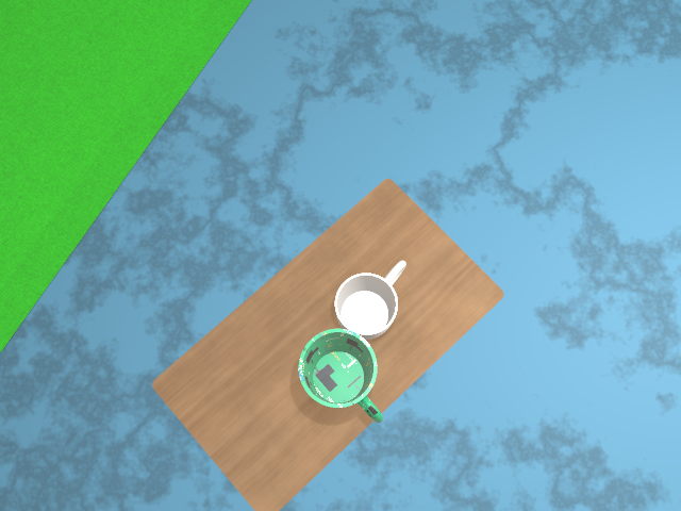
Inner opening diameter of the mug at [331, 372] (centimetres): 8
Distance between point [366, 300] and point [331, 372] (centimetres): 11
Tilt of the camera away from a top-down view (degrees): 16
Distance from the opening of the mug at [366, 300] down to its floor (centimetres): 7
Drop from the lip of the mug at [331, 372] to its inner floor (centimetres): 11
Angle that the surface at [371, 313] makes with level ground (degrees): 0
